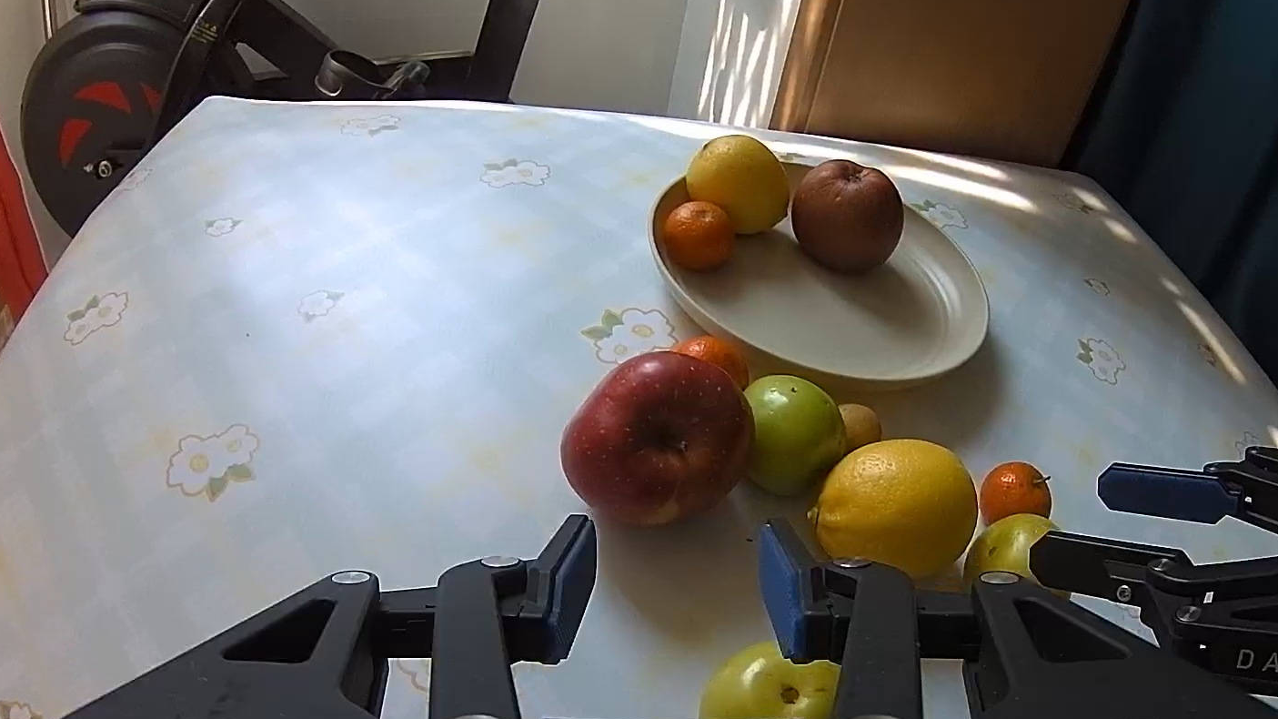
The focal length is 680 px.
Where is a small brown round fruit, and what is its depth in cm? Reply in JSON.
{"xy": [847, 208], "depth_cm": 35.8}
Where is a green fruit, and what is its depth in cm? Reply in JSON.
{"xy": [796, 418], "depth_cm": 25.8}
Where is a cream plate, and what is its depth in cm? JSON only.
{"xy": [897, 324], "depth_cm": 36.7}
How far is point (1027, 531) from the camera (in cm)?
23.4
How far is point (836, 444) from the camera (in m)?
0.26
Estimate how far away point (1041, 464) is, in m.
0.32
